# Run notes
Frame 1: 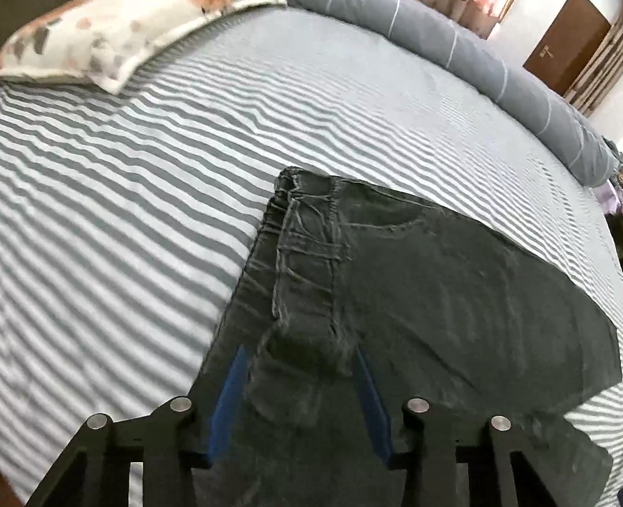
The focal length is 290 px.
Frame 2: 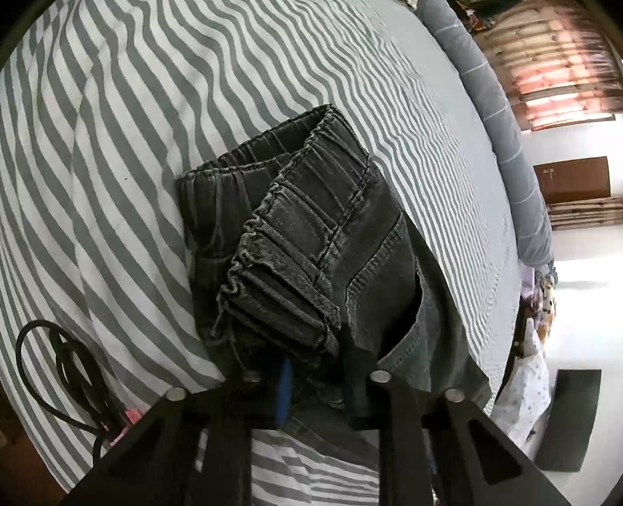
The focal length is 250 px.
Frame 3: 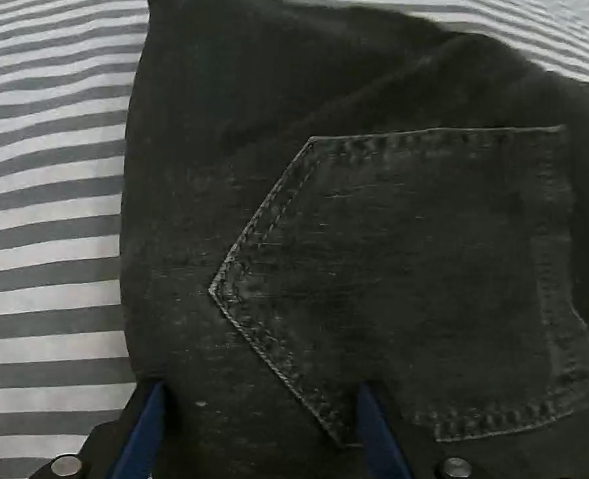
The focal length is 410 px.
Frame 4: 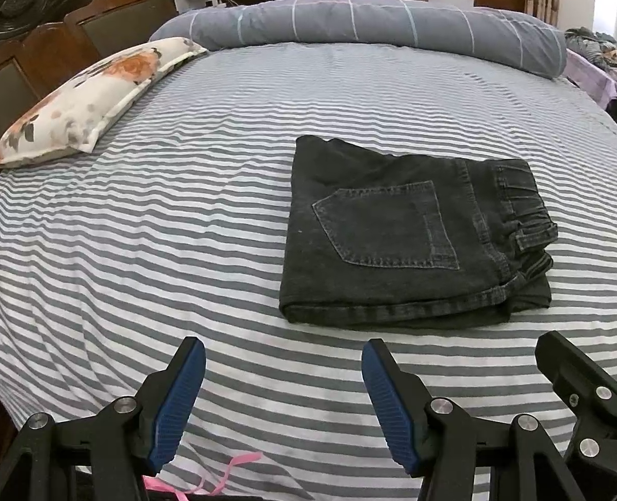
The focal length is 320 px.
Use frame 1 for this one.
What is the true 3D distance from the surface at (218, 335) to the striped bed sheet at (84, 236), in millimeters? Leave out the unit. 140
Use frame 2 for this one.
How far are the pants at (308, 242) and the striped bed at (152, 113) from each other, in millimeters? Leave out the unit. 106
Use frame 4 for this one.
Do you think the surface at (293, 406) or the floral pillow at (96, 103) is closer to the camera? surface at (293, 406)
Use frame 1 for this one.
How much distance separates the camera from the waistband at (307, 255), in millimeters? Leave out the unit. 215
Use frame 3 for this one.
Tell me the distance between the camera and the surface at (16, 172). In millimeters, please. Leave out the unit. 128
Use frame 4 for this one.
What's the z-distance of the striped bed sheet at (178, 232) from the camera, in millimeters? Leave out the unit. 329
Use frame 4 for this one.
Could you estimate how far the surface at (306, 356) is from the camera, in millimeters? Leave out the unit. 240
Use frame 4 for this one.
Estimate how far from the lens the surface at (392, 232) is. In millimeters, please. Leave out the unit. 292
